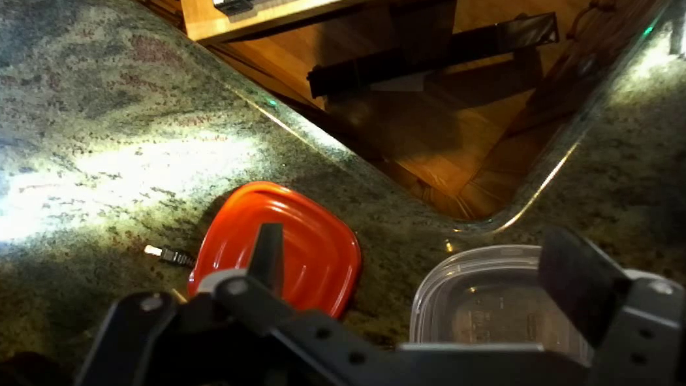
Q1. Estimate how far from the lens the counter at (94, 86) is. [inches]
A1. About 20.3 inches.

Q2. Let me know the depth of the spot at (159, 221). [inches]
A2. About 20.1 inches.

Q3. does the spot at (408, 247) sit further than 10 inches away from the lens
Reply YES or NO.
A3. YES.

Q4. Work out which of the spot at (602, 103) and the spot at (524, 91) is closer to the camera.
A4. The spot at (602, 103).

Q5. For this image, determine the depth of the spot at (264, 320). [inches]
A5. About 3.9 inches.

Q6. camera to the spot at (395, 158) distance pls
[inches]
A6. About 52.5 inches.

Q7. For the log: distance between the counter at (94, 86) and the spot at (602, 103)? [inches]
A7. About 19.9 inches.

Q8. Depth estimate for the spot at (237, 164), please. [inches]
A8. About 19.2 inches.

